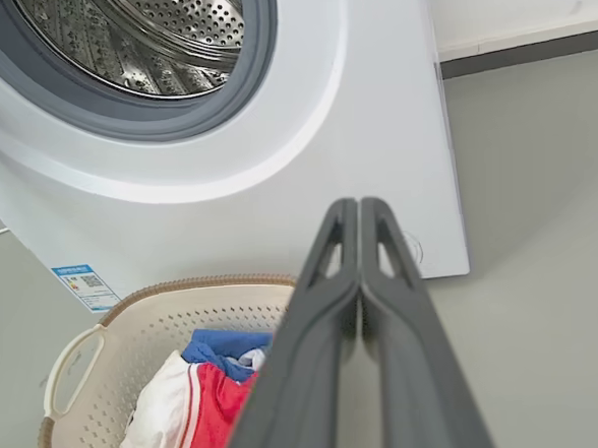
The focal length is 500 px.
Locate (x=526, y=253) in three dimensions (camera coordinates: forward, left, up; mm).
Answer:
(696, -325, -43)

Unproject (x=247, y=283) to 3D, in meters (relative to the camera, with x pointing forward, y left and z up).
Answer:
(0.633, 0.063, -0.073)

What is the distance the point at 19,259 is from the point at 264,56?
875 mm

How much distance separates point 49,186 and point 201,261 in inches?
8.40

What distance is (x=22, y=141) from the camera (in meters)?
0.63

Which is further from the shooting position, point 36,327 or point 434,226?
point 36,327

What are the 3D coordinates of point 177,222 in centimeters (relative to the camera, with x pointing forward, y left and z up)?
(66.9, 15.7, 0.2)

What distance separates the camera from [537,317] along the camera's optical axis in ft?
2.05

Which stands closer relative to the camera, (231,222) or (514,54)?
(231,222)

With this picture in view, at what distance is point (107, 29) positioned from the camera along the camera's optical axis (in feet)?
2.83

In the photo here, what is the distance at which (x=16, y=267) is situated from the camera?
111.2cm

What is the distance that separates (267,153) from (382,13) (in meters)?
0.22

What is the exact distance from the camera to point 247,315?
666 millimetres

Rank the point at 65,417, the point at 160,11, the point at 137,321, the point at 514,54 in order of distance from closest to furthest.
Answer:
the point at 65,417, the point at 137,321, the point at 160,11, the point at 514,54

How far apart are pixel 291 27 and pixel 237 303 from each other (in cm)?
35.0

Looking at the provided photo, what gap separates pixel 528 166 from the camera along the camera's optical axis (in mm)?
815

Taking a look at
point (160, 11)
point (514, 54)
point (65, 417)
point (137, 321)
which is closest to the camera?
point (65, 417)

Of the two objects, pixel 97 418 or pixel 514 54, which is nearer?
pixel 97 418

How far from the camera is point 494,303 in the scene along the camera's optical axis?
658mm

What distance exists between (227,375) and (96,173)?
297mm

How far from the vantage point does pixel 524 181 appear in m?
0.80

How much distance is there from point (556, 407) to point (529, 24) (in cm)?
77.5

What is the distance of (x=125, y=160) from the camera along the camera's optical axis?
2.060ft
